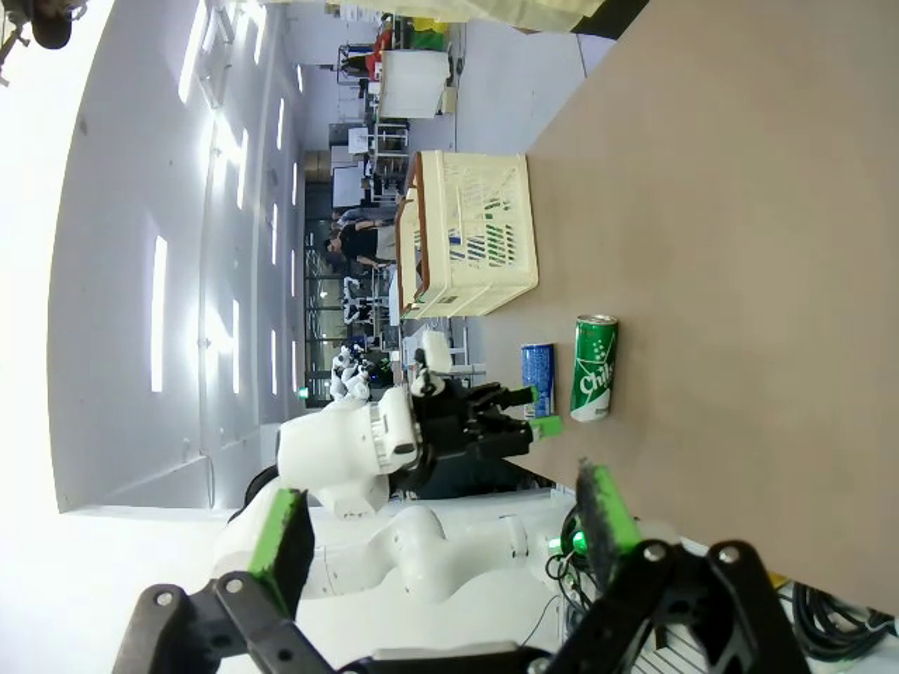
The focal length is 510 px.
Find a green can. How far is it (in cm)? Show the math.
Position in the image: (597, 330)
Edge pixels: (590, 421), (597, 316)
Apparent size = sqrt((597 - 590)^2 + (421 - 316)^2) = 105 px
Physical size: about 13.7 cm
Distance from the camera = focal length * physical size / apparent size = 510 * 13.7 / 105 = 66.5 cm
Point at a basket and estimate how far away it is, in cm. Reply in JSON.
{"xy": [467, 253], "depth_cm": 84.8}
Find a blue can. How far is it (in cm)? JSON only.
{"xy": [538, 357], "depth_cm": 81.2}
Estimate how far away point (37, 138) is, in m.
1.684
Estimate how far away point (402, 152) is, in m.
5.338
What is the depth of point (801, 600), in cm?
38.6
